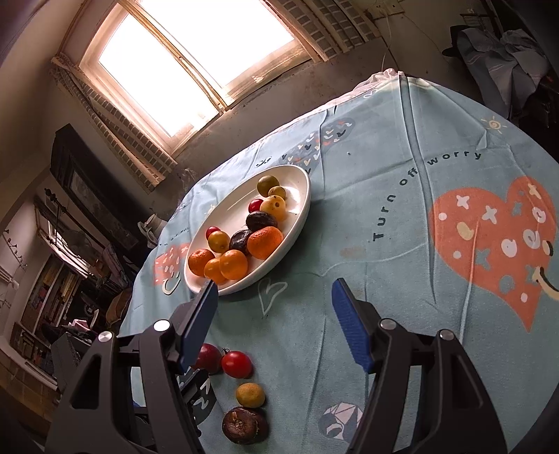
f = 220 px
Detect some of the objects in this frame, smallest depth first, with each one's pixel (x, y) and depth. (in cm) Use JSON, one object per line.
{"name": "small yellow fruit", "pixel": [252, 395], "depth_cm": 14.8}
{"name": "red tomato", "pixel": [237, 364], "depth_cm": 17.8}
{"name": "orange tangerine", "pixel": [261, 243], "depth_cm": 24.9}
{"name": "orange tangerine", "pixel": [233, 265], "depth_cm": 26.7}
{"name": "green fruit", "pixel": [256, 220], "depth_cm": 28.2}
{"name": "orange tangerine", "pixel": [211, 271], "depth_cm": 28.5}
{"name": "green fruit", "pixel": [238, 241], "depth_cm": 29.9}
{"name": "small yellow fruit", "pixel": [275, 205], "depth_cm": 30.0}
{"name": "orange tangerine", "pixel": [197, 261], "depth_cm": 31.7}
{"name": "small yellow fruit", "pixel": [218, 241], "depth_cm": 33.0}
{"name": "small yellow fruit", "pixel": [279, 191], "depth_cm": 33.5}
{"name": "red tomato", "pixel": [254, 205], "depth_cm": 34.6}
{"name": "green fruit", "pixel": [266, 182], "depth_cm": 35.7}
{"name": "white oval plate", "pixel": [230, 215], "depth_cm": 42.2}

